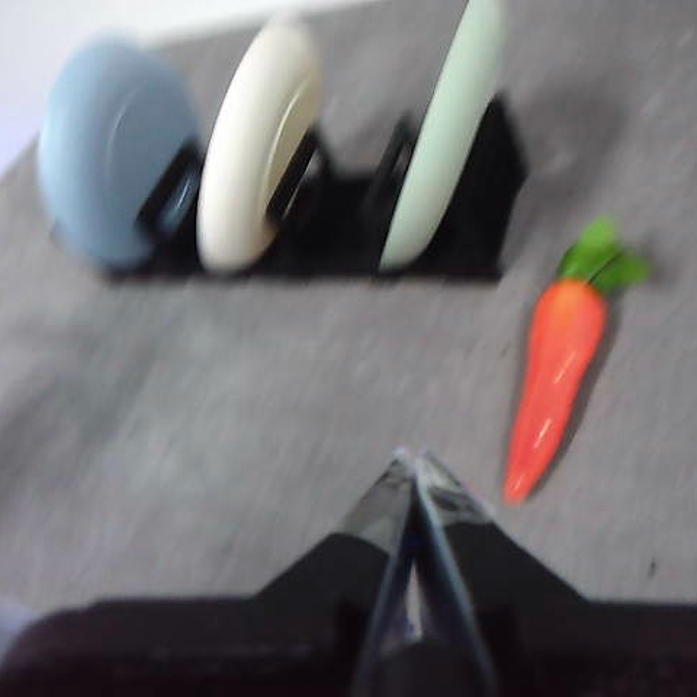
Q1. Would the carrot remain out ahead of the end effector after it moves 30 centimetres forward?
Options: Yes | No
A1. No

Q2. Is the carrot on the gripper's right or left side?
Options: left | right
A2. right

